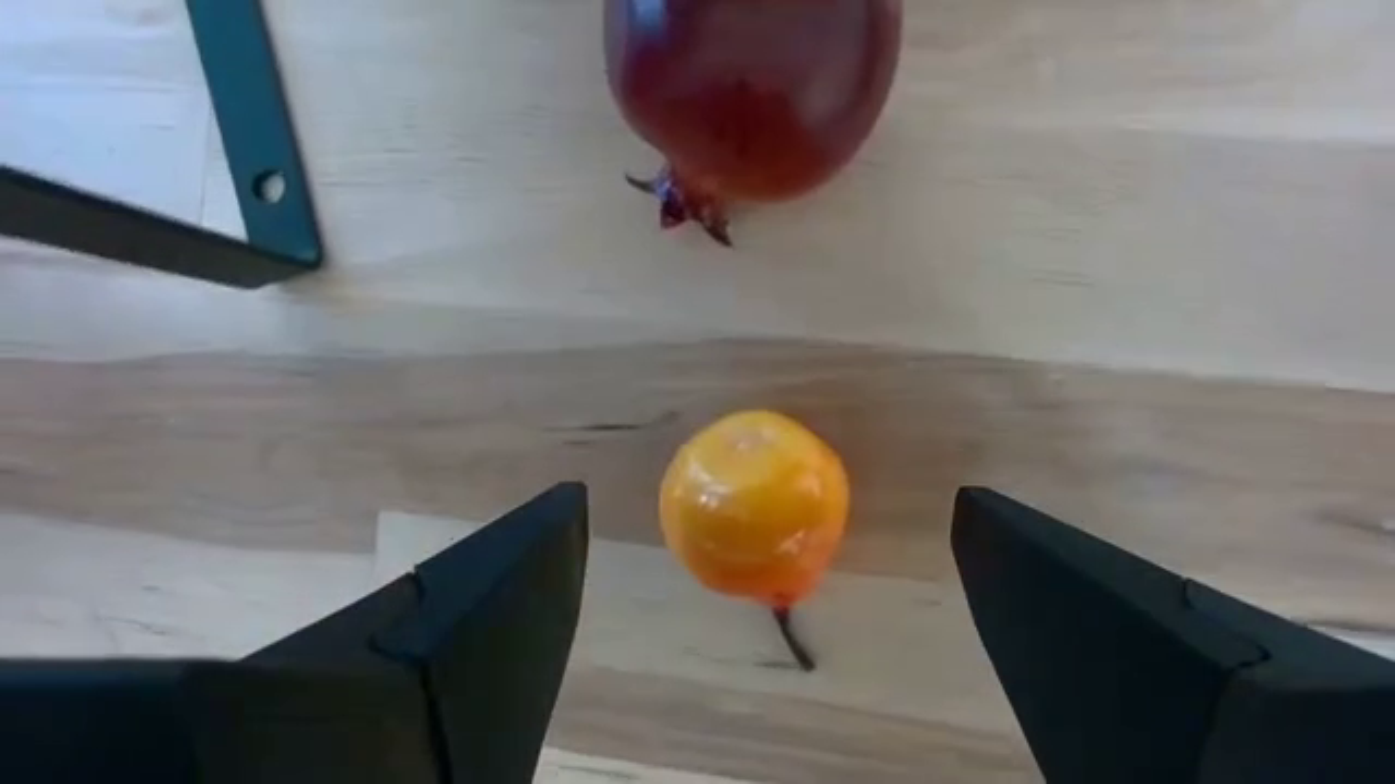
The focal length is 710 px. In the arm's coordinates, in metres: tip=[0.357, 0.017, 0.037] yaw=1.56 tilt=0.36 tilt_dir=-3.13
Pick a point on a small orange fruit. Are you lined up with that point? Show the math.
Small orange fruit: at (755, 506)
Spot straight below the gripper: (765, 517)
Error right in the picture ≈ -0.002 m
Error up in the picture ≈ 0.001 m
Picture right, in the arm's axes = (cos(yaw), sin(yaw)) = (cos(1.56), sin(1.56)) = (0.011, 1.000)
Picture up, in the arm's axes = (-sin(yaw), cos(yaw)) = (-1.000, 0.011)
Move = error right * picture right + error up * picture up = -0.002 * (0.011, 1.000) + 0.001 * (-1.000, 0.011) = (-0.001, -0.002) m
Goal = tip + move = (0.357, 0.017) + (-0.001, -0.002) = (0.356, 0.015) m
Distance to move = sqrt((-0.001)^2 + (-0.002)^2) = 0.002 m
Lined up (within 0.02 m)? 0.002 < 0.02, so yes
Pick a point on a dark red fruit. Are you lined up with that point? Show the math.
Dark red fruit: at (750, 88)
Spot straight below the gripper: (765, 517)
Error right in the picture ≈ -0.003 m
Error up in the picture ≈ 0.064 m
Picture right, in the arm's axes = (cos(yaw), sin(yaw)) = (cos(1.56), sin(1.56)) = (0.011, 1.000)
Picture up, in the arm's axes = (-sin(yaw), cos(yaw)) = (-1.000, 0.011)
Move = error right * picture right + error up * picture up = -0.003 * (0.011, 1.000) + 0.064 * (-1.000, 0.011) = (-0.064, -0.002) m
Goal = tip + move = (0.357, 0.017) + (-0.064, -0.002) = (0.293, 0.015) m
Distance to move = sqrt((-0.064)^2 + (-0.002)^2) = 0.064 m
Lined up (within 0.02 m)? 0.064 >= 0.02, so no
